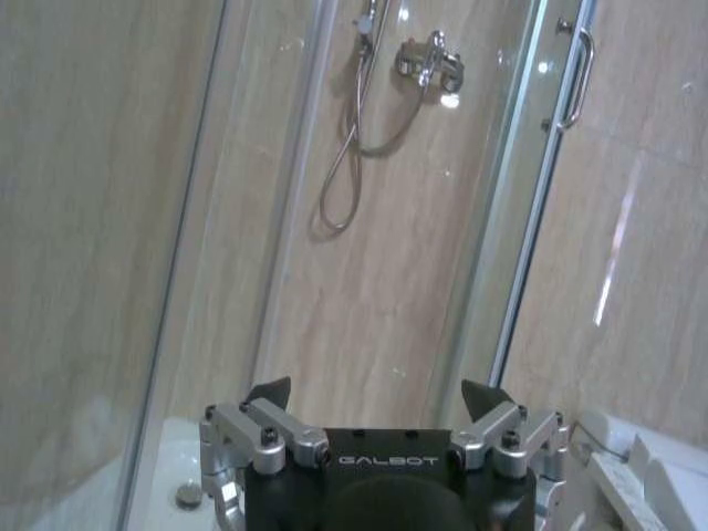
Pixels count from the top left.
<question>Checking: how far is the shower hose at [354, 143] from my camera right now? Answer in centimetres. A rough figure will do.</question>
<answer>Depth: 105 centimetres.</answer>
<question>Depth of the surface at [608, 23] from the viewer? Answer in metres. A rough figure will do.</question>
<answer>Approximately 1.03 metres.</answer>
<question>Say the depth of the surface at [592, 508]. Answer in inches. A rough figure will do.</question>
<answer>Somewhere near 32 inches.</answer>
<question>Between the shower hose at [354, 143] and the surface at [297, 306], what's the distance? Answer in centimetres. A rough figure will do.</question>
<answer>roughly 40 centimetres</answer>
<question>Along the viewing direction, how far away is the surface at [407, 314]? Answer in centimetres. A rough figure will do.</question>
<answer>Maybe 105 centimetres.</answer>
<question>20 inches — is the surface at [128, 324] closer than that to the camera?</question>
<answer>No.</answer>
